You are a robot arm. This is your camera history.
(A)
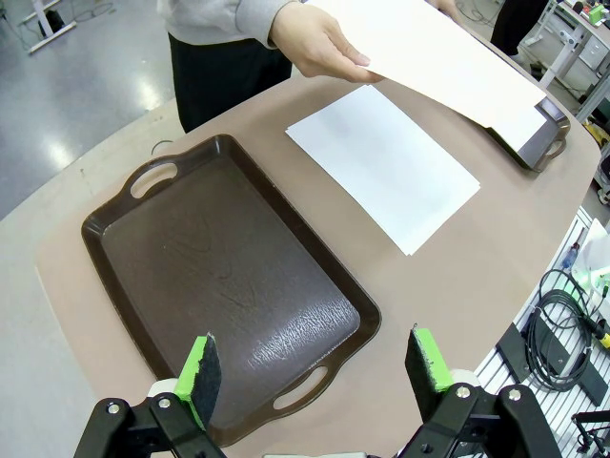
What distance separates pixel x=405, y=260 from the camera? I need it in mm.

Estimated at 501 millimeters.

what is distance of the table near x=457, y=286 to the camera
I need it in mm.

Close to 490 millimeters.

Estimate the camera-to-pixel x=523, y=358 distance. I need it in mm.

573 millimeters from the camera.

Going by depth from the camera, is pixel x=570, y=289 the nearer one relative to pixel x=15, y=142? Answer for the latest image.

Yes

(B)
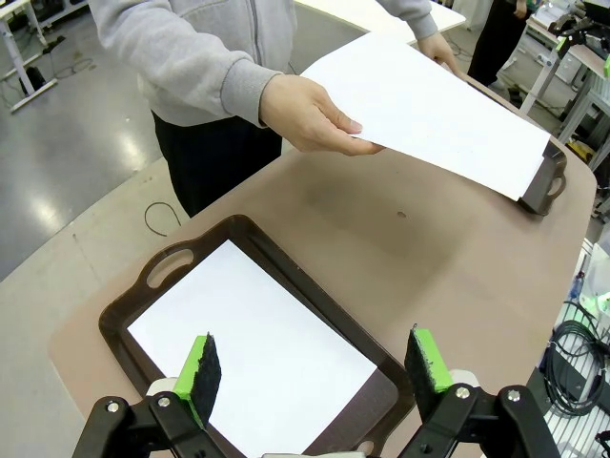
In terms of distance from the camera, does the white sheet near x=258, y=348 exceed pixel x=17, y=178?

No

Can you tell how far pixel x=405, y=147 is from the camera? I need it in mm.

352 millimeters from the camera.

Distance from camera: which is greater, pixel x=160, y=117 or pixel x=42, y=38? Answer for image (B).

It would be pixel x=42, y=38.

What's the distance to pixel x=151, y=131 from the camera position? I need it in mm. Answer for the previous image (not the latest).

The camera is 1620 millimeters from pixel x=151, y=131.

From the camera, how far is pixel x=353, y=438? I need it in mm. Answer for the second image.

Its depth is about 398 millimeters.

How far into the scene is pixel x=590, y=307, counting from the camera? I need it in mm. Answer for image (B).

653 millimeters or so.

